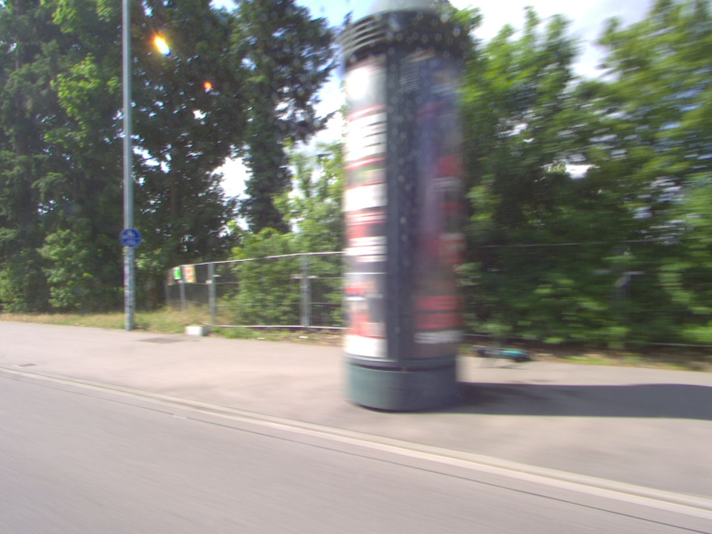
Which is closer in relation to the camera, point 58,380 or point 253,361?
point 58,380

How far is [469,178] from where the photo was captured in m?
10.1

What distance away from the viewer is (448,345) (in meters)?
5.52

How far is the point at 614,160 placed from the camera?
9851 millimetres

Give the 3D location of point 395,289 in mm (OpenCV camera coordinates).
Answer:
(452, 249, 5349)

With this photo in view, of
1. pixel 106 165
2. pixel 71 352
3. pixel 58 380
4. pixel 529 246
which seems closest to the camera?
pixel 58 380

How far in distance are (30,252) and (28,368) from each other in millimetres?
16131

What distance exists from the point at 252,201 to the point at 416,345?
526 inches

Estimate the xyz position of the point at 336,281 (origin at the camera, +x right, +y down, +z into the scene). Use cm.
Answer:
(-47, 35, 1189)

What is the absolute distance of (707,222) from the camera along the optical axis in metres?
7.40

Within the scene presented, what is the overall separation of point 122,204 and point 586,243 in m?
18.7

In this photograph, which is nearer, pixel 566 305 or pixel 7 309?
pixel 566 305

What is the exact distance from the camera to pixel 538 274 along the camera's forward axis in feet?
30.0

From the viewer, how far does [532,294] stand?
28.9 ft

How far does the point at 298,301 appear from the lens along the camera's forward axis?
12390mm

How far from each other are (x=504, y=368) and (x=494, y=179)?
330cm

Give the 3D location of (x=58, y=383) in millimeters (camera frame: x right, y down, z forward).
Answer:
(-4715, 1779, 7537)

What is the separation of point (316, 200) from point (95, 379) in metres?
7.56

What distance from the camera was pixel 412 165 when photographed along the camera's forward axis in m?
5.41

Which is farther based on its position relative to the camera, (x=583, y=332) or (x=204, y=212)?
(x=204, y=212)

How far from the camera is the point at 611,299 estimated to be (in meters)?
8.53

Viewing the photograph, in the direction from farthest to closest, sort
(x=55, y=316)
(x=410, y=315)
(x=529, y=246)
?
(x=55, y=316)
(x=529, y=246)
(x=410, y=315)

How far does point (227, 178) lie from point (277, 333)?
40.9 feet
